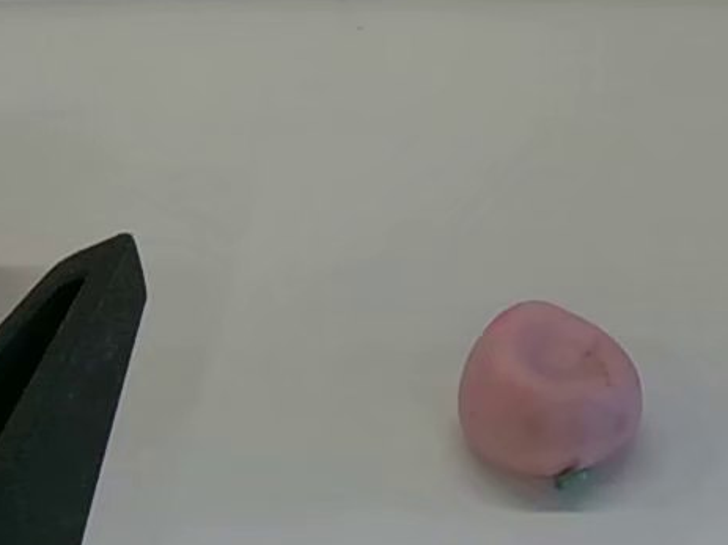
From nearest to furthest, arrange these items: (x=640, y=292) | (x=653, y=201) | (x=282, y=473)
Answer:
(x=282, y=473)
(x=640, y=292)
(x=653, y=201)

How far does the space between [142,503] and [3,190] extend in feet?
0.772

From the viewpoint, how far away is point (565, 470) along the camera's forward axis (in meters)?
0.321

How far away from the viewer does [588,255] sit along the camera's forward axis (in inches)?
17.41

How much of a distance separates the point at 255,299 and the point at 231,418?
0.071 meters

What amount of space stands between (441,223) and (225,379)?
0.133 metres

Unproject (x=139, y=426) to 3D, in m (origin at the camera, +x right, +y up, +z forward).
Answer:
(-0.082, -0.057, 0.378)

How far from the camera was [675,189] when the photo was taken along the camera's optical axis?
480 mm

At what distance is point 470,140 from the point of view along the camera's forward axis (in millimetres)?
532

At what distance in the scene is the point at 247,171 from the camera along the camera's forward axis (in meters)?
0.520

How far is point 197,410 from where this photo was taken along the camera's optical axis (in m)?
0.381

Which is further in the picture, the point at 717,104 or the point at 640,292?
the point at 717,104

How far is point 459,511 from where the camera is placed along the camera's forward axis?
33.2 cm

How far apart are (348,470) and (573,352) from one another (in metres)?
0.090

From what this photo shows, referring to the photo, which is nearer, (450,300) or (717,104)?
(450,300)

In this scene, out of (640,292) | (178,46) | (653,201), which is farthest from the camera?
(178,46)

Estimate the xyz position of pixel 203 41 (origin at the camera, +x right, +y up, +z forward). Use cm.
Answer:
(-10.0, 14.5, 65.3)

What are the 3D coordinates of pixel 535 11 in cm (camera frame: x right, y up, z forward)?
(11.4, 17.1, 66.6)

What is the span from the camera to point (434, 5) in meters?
0.680

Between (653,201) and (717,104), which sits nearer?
(653,201)

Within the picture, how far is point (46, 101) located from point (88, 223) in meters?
0.143

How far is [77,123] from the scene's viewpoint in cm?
57.6

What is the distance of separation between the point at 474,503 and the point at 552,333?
0.063m
